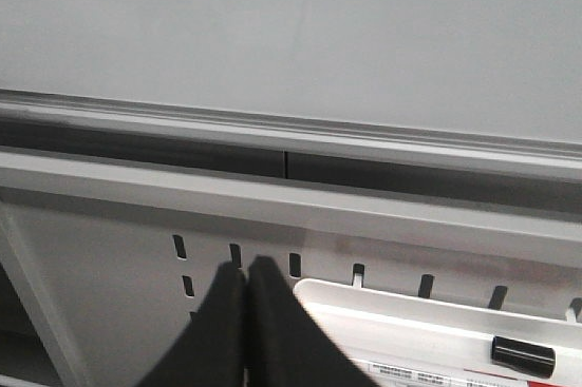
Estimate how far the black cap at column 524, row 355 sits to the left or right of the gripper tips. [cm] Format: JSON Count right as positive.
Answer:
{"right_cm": 16.1}
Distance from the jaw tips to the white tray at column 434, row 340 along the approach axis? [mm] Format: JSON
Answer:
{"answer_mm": 160}
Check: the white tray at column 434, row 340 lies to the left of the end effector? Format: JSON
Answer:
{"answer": false}
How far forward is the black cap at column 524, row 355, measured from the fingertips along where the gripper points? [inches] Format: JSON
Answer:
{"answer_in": 5.5}
